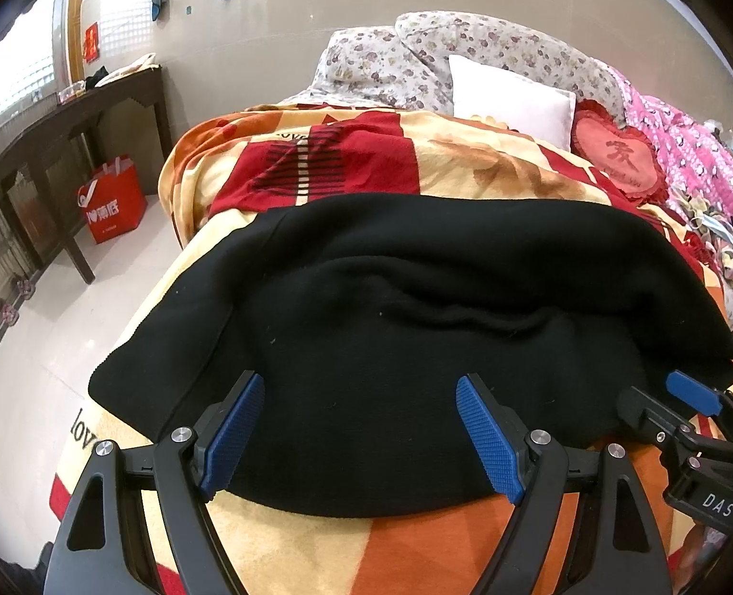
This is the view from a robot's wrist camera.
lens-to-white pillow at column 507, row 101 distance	0.595 m.
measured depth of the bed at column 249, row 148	0.306 m.
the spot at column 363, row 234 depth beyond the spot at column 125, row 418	0.121 m.
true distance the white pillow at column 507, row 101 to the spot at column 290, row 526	0.907 m.
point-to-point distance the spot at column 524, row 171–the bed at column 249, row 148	0.320 m.
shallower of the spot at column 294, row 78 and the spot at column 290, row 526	The spot at column 290, row 526.
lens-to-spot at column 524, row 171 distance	0.269 m.
